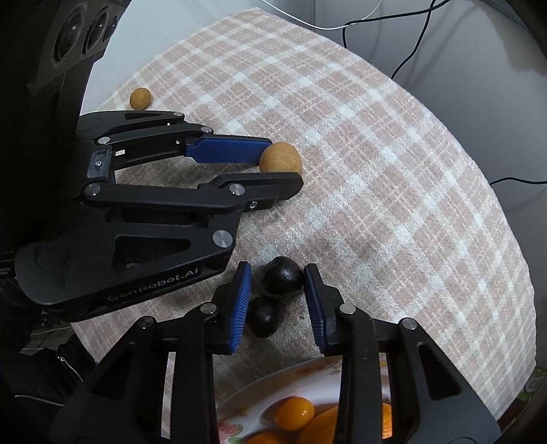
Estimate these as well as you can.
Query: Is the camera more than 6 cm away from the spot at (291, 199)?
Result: Yep
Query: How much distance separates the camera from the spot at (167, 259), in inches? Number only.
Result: 2.4
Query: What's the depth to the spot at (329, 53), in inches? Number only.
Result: 6.5
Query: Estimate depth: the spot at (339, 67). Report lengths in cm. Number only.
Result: 16.0
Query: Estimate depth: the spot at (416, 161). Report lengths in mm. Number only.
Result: 137
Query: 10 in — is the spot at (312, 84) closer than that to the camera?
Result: Yep
